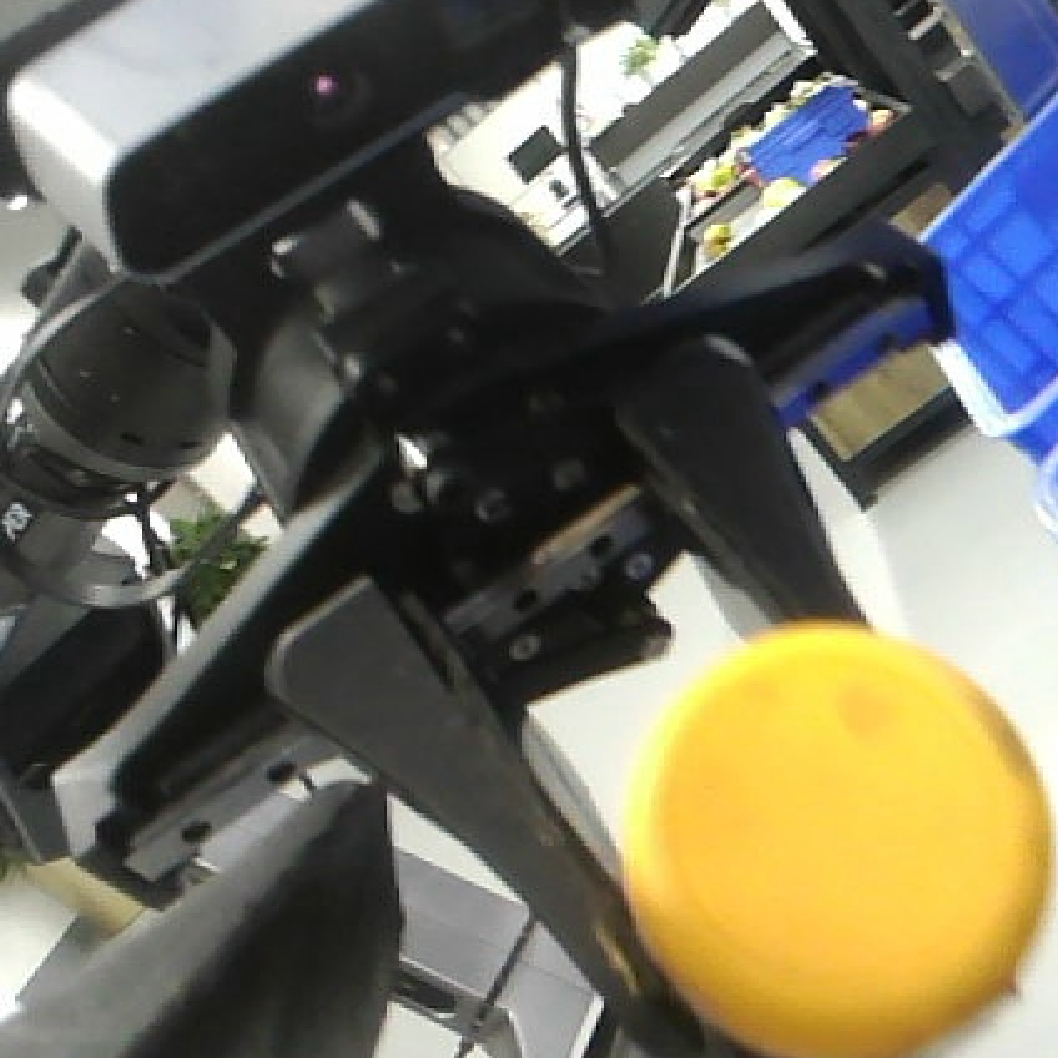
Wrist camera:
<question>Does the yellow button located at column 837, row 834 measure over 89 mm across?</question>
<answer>no</answer>
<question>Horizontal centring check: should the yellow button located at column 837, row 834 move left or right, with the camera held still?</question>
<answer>left</answer>
